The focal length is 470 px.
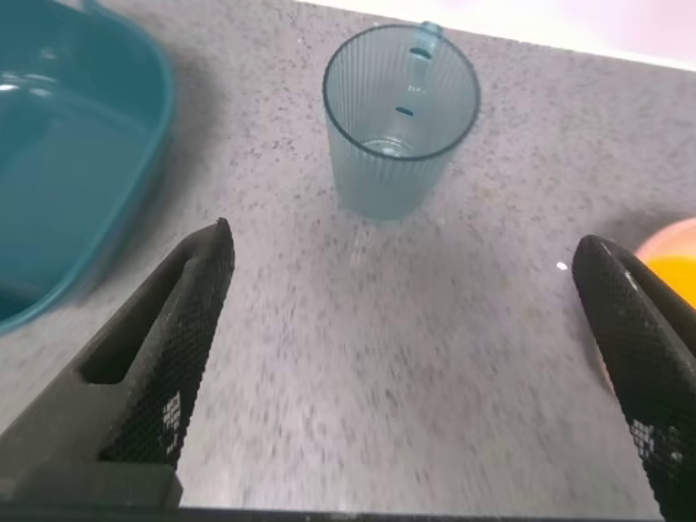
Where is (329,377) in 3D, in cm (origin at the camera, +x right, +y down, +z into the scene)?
(-1.2, 7.7, 31.1)

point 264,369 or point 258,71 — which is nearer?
point 264,369

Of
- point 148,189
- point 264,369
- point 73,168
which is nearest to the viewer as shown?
point 148,189

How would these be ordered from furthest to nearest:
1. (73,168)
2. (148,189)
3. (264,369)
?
(73,168), (264,369), (148,189)

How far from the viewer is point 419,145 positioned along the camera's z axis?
0.344 metres

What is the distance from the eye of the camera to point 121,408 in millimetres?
72

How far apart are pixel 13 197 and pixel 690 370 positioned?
39.4cm

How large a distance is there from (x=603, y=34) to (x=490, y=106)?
110 millimetres

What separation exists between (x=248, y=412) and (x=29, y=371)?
0.144 m

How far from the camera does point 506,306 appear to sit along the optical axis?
328 mm

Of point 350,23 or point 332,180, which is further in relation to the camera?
point 350,23

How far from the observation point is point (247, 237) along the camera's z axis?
337mm

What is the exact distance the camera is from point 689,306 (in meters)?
0.088

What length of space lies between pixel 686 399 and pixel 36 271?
36.1cm

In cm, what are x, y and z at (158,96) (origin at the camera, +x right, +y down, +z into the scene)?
(-11.6, -10.1, 29.3)

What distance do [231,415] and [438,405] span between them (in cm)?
13.5

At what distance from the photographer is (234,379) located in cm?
31.0

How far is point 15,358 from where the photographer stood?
1.015 feet

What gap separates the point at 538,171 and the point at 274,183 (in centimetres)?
20.1

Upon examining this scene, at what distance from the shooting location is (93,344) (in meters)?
0.082

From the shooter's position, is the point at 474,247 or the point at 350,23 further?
the point at 350,23

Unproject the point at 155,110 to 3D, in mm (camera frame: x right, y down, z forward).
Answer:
(-126, -99, 313)

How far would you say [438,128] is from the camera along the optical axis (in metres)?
0.306
